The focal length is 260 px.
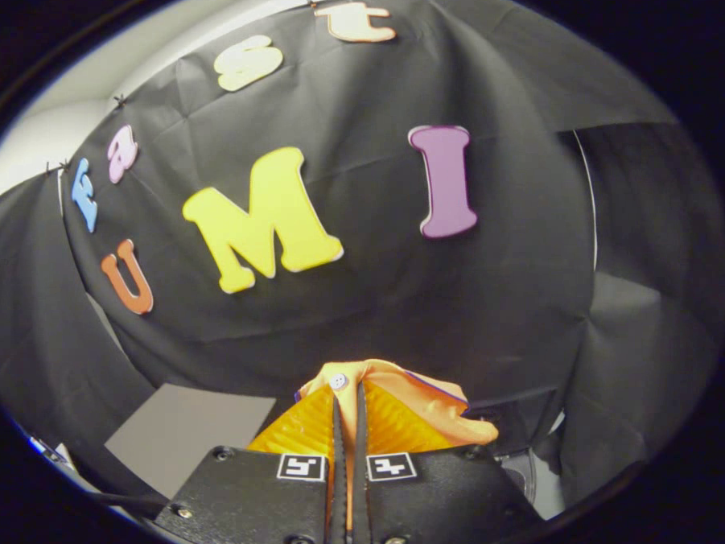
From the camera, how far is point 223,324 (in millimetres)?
689

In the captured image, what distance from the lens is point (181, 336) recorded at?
73.5 cm

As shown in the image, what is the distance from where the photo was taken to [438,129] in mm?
474

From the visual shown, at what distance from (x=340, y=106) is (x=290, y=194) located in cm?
26.2

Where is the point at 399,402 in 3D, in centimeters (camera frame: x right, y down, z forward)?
(1.9, 7.5, 11.4)

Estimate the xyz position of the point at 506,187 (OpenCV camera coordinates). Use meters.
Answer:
(0.319, -0.215, 0.480)

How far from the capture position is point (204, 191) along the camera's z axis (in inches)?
21.33

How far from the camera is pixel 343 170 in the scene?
1.717ft

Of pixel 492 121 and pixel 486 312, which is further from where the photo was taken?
pixel 486 312

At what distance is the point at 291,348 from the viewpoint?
0.694 metres

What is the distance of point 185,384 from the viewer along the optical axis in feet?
2.783

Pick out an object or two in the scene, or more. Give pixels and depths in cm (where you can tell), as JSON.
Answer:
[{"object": "black cloth wall", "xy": [393, 293], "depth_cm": 62.0}, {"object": "orange buttoned garment", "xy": [421, 410]}]

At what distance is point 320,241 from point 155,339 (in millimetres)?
854

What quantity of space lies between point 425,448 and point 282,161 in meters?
0.604

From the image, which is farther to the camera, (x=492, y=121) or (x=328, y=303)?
(x=328, y=303)

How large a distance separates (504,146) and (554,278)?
1.223 feet

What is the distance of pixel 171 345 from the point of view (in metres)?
0.763
